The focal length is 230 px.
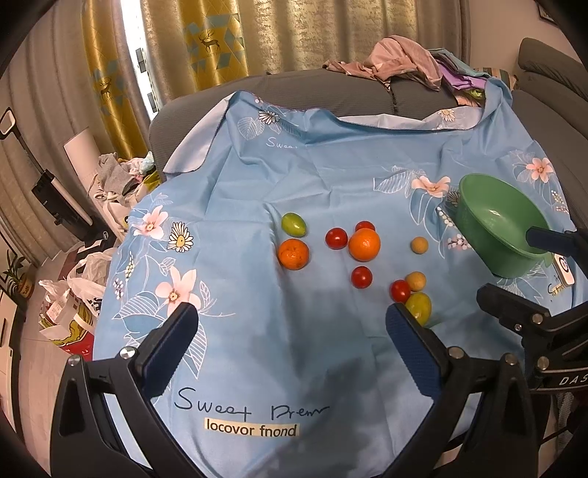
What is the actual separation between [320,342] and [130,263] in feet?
1.182

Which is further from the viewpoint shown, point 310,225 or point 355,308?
point 310,225

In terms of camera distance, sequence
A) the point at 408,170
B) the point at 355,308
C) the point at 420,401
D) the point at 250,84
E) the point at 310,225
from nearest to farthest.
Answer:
the point at 420,401, the point at 355,308, the point at 310,225, the point at 408,170, the point at 250,84

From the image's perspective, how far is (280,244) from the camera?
338mm

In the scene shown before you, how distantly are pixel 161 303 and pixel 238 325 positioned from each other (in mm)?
132

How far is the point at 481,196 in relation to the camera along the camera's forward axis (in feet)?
1.049

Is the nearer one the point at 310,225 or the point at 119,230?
the point at 310,225

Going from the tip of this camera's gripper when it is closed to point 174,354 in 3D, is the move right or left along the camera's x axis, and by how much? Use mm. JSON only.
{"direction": "left", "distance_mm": 51}

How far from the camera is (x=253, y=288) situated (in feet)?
0.951

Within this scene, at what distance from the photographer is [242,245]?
0.332m

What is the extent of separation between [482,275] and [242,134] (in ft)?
1.945

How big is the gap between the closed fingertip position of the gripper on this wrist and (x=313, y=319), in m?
0.141

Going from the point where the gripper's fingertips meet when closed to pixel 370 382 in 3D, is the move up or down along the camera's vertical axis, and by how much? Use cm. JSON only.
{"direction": "down", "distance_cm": 10.2}

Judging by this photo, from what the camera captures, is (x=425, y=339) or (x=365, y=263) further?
(x=365, y=263)

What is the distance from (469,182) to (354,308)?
1.011 feet

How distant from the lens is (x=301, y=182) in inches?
16.08

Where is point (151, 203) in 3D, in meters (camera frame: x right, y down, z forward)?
(-0.346, -0.090, 0.462)

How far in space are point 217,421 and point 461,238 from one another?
0.395 m

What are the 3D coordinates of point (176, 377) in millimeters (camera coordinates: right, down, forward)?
(-143, 166, 208)

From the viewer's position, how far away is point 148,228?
402 millimetres

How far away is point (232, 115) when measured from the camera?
1.707 ft

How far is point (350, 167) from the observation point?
18.63 inches

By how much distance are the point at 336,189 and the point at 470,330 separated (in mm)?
307

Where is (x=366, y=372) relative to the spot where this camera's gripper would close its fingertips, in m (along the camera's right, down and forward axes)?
(0.069, 0.092, 0.051)

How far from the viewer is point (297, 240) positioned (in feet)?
1.005

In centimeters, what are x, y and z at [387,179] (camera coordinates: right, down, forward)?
(17.4, -11.3, 38.5)

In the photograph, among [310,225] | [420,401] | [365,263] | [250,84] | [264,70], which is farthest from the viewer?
[264,70]
